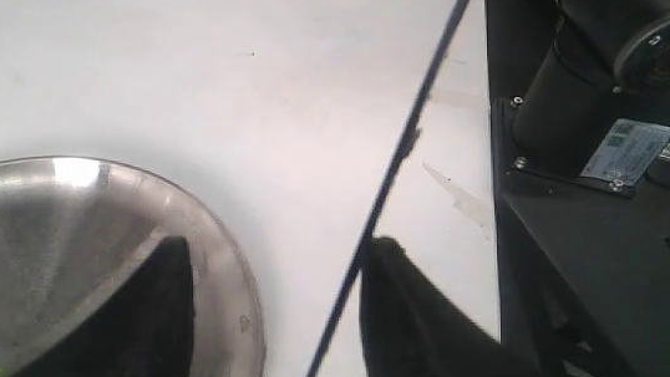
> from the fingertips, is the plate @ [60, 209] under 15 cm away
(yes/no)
no
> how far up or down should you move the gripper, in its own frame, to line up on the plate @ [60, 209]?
down by 12.6 cm
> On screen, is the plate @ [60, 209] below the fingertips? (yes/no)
no
